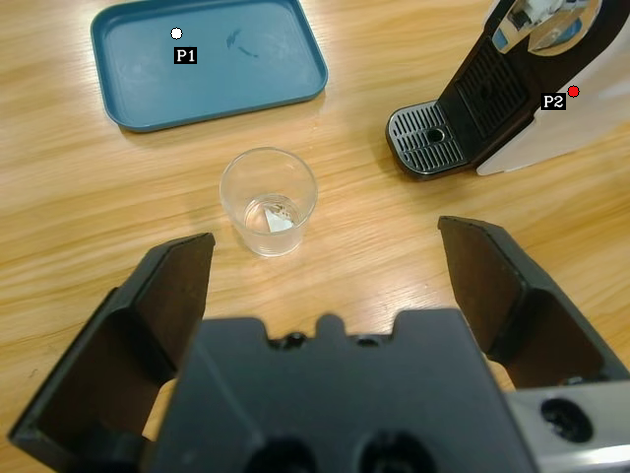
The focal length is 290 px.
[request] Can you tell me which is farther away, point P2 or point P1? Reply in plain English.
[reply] Point P1 is the more distant one.
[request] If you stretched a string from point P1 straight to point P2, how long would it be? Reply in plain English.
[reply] 39.6 cm
